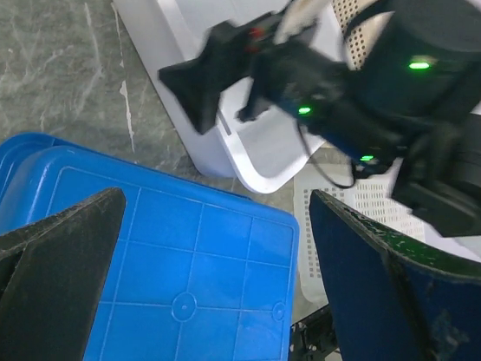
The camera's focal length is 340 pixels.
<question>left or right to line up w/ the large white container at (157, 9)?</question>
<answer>Left</answer>
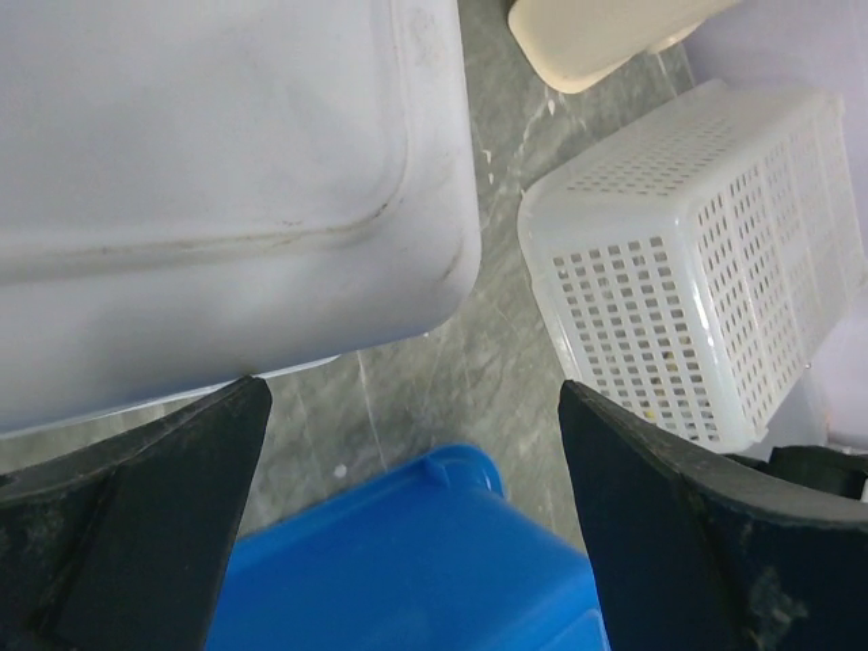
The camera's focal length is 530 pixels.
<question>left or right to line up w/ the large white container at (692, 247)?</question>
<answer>Right</answer>
